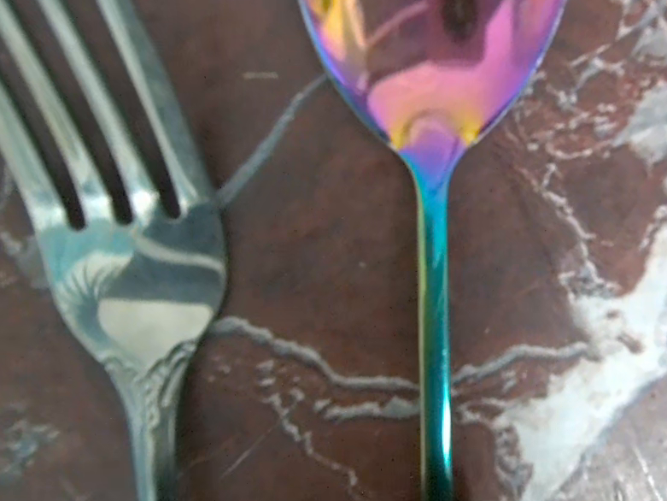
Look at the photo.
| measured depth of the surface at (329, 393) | 9.8 cm |
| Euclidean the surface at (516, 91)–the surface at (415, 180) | 2.0 cm |
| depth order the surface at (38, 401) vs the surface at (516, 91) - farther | The surface at (38, 401) |
